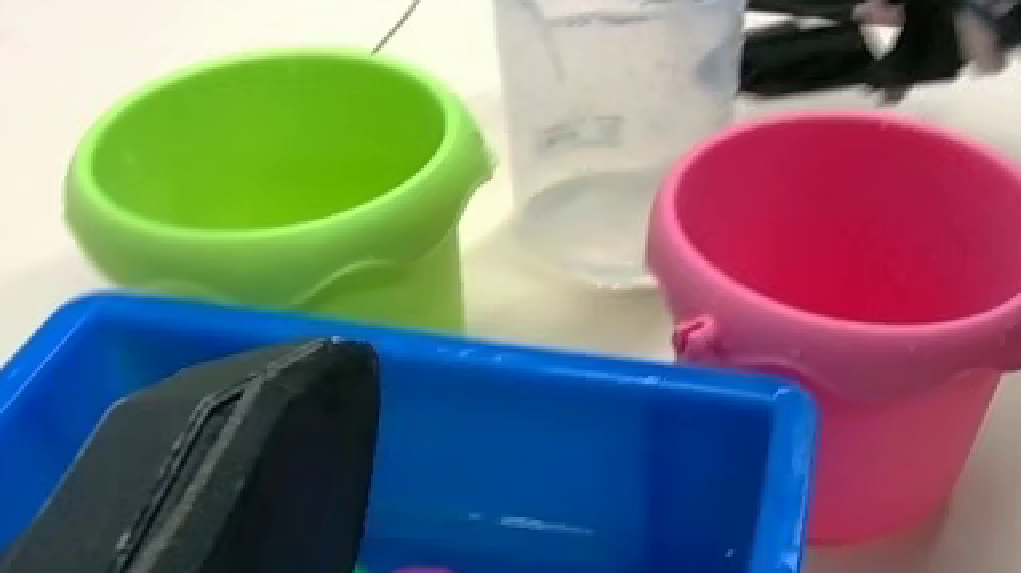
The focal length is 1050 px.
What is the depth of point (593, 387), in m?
0.255
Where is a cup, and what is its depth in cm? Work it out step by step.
Position in the image: (585, 150)
Endpoints: (505, 98), (734, 98)
Span in pixels = 734 - 505 = 229 px
Physical span: about 8.7 cm
Depth = focal length * physical span / span in pixels = 1050 * 8.7 / 229 = 39.9 cm
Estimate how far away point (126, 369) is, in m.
0.278
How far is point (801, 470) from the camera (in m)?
0.238
